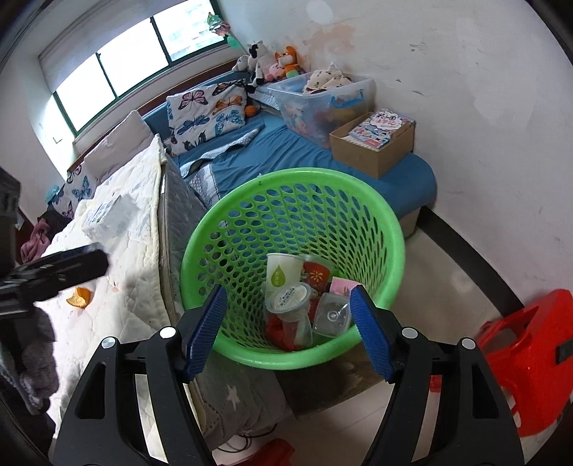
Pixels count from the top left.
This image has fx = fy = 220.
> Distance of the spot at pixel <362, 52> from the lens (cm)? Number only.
62.9
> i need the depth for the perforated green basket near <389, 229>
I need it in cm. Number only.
22.5
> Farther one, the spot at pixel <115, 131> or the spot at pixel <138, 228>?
spot at pixel <115, 131>
